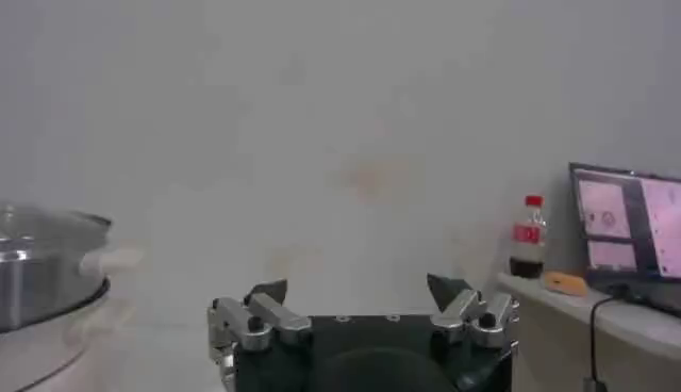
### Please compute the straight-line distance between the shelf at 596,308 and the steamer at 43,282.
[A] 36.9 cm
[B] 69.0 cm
B

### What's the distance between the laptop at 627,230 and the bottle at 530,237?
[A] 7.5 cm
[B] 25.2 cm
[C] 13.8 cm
B

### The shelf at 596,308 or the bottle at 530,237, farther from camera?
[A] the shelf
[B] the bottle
B

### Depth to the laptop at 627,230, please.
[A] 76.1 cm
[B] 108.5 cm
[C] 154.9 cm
A

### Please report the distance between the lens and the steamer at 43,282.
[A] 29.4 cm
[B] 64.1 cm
A

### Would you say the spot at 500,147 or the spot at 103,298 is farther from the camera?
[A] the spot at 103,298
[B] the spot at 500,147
B

